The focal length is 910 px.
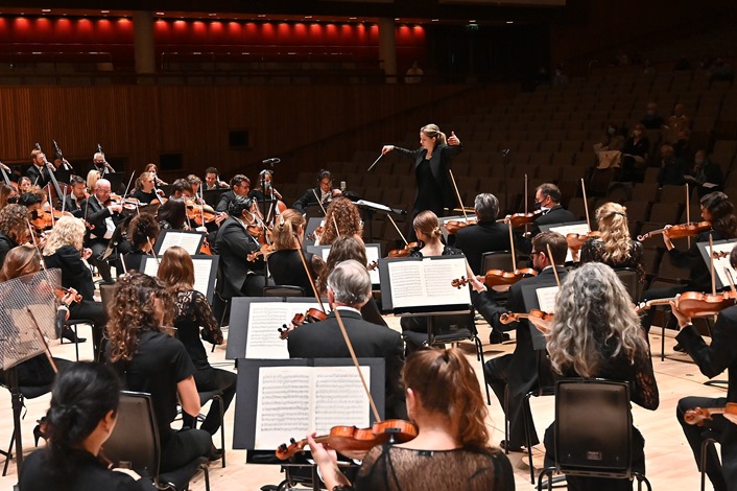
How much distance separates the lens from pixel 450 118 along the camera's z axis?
19.5 m

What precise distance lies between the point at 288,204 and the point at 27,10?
6900 millimetres

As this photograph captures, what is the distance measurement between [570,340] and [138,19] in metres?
15.9

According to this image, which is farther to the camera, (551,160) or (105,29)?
(105,29)

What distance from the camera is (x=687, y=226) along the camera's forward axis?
7518 mm

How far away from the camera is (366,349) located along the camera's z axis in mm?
4025

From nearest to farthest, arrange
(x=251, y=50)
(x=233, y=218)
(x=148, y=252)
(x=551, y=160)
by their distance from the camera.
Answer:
1. (x=148, y=252)
2. (x=233, y=218)
3. (x=551, y=160)
4. (x=251, y=50)

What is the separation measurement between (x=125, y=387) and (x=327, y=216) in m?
3.31

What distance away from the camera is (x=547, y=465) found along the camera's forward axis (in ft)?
13.5

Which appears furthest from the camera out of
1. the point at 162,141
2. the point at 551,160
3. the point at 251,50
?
the point at 251,50

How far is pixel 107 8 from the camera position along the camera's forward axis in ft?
56.3

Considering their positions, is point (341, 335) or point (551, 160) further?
point (551, 160)

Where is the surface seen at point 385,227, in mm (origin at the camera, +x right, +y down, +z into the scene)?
(220, -239, 11791)

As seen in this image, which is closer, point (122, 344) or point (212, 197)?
point (122, 344)

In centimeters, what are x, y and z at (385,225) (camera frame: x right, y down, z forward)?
(22, -27, 1183)

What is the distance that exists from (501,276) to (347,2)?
14.8m

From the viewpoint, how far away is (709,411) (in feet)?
12.0

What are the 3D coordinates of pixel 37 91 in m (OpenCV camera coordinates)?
(-5.99, -2.78, 16.05)

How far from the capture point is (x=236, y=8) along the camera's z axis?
60.8 ft

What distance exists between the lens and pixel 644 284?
8562 millimetres

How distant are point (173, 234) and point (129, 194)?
4927mm

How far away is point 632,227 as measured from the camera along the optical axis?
9.86 m

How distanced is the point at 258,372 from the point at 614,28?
20.9 metres
